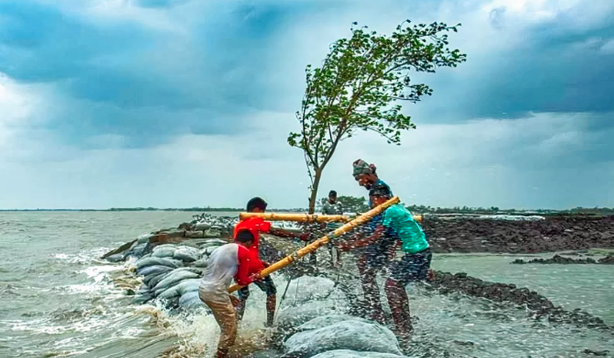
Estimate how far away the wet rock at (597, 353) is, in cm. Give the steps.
Endpoints: (581, 351), (608, 353)
Physical size ≈ 29.4 cm
Size in the image = √((608 − 581)² + (353 − 351)²) = 27 px
Focal length ≈ 600 px
Distance from the camera = focal length × physical size ÷ size in the image = 600 × 29.4 ÷ 27 = 653.3 cm
